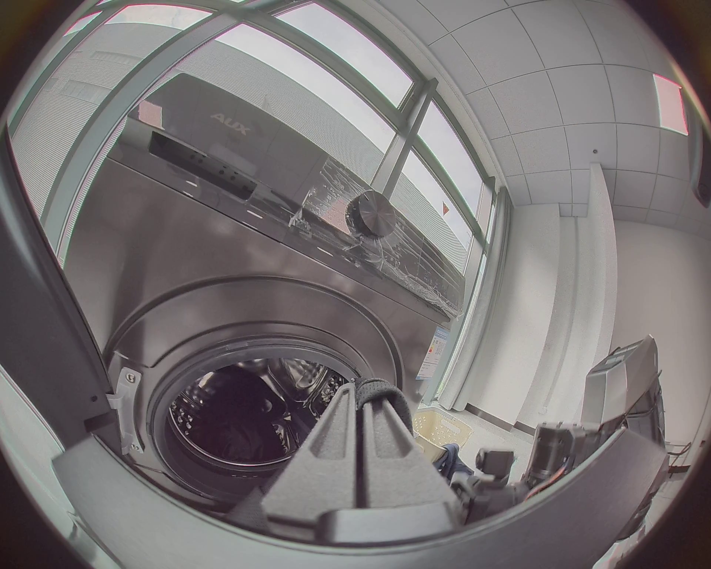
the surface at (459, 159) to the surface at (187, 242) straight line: 234.4 cm.
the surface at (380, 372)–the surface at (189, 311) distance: 27.3 cm.
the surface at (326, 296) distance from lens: 22.2 cm.
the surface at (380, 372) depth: 29.3 cm.
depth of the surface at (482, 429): 143.8 cm.
